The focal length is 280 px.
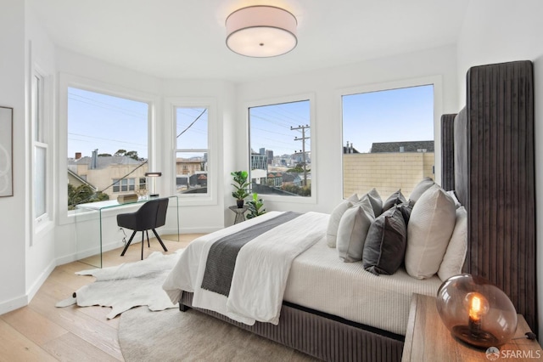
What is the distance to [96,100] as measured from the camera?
4.02 m

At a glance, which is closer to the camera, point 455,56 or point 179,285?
point 179,285

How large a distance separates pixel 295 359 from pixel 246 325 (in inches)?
15.5

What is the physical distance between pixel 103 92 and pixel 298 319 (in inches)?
159

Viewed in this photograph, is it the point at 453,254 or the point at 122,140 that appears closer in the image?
the point at 453,254

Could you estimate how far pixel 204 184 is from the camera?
4.95 metres

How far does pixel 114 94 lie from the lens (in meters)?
4.16

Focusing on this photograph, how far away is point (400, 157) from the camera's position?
3.87 metres

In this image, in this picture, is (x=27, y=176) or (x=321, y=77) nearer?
(x=27, y=176)

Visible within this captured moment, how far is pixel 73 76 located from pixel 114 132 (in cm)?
90

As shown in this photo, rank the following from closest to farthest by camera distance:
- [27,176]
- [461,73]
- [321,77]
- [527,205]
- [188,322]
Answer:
1. [527,205]
2. [188,322]
3. [27,176]
4. [461,73]
5. [321,77]

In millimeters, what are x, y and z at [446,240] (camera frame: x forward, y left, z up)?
(1530, -950, -320)

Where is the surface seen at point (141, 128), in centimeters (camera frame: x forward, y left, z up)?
(455, 210, 84)

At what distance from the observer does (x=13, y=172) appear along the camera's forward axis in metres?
2.41

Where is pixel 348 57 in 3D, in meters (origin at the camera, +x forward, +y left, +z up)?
(3.86, -1.05, 1.69)

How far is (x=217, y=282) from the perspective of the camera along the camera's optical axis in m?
2.03

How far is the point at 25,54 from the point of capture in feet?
8.30

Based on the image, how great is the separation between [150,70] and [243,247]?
3537mm

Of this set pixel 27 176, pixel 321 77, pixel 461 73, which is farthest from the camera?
pixel 321 77

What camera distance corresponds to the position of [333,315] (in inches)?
65.9

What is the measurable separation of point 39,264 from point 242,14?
319 centimetres

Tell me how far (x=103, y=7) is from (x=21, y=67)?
890mm

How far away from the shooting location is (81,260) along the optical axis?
364 centimetres
